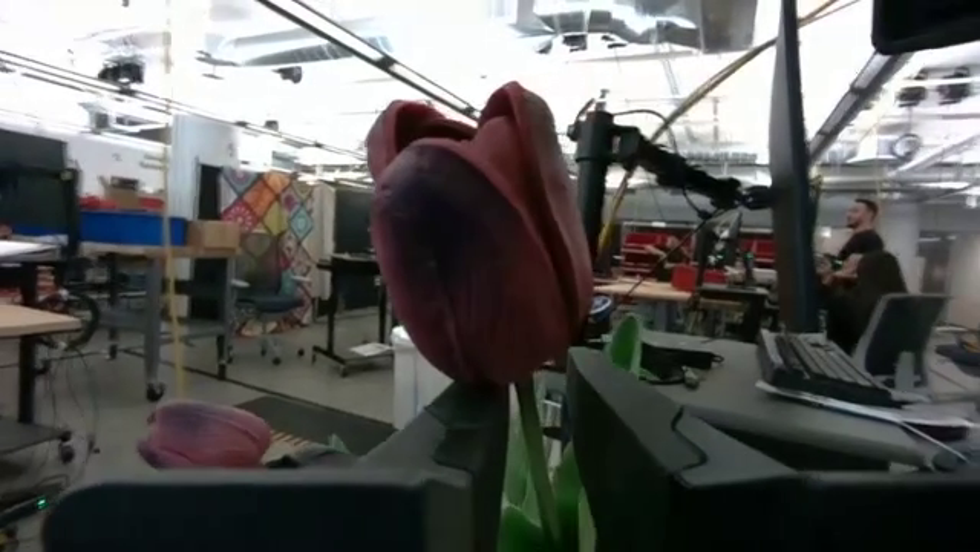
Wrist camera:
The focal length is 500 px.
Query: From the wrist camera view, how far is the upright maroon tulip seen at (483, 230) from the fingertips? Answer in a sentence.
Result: The distance from the fingertips to the upright maroon tulip seen at (483, 230) is 3.7 cm.
